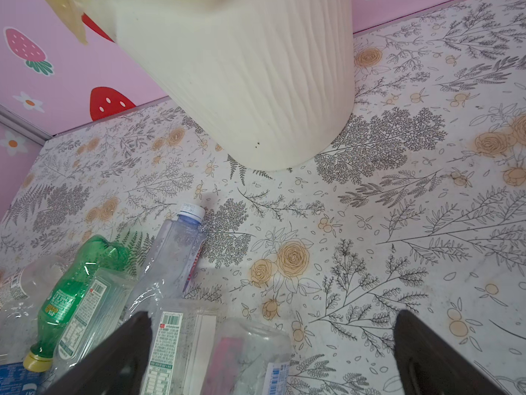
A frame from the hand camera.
<question>When the cream-white ribbed plastic bin at (248,57) is moved to the yellow cap at (35,363), does it go right or left in the photo?</question>
<answer>left</answer>
<question>Look at the cream-white ribbed plastic bin at (248,57). Is the yellow cap at (35,363) closer to the camera than that, or farther?</question>
<answer>farther</answer>
<question>Compared to the cream-white ribbed plastic bin at (248,57), which way vertically is the yellow cap at (35,363) in the image, down or up?</question>
<answer>down</answer>
